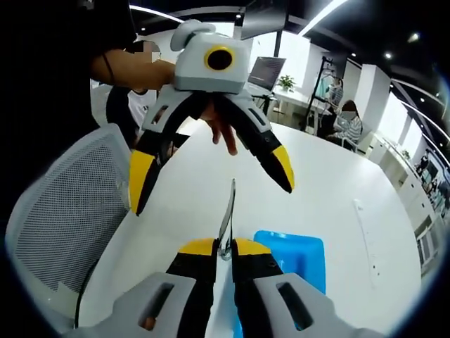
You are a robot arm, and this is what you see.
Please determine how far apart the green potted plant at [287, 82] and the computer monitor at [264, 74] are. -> 231.0 centimetres.
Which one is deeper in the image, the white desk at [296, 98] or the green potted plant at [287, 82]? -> The green potted plant.
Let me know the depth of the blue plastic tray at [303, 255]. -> 21.0 centimetres.
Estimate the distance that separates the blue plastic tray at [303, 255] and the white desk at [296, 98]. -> 227.0 centimetres.
